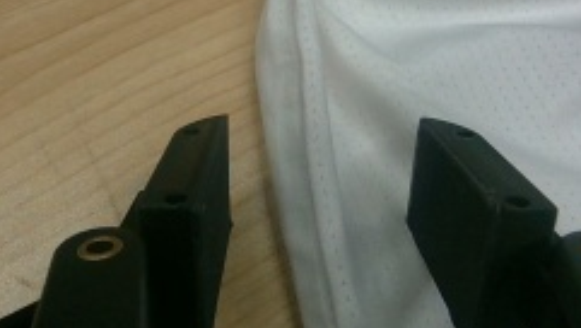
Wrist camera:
How far off is point <256, 8> from point <384, 119>? Answer in centimeters.
=> 4.8 centimeters
Find the distance between point <505, 268> and the camera. Answer in centimeters.
=> 7.2 centimeters
Does the camera see point <312, 264> at a greater distance than point <521, 37>?
=> no
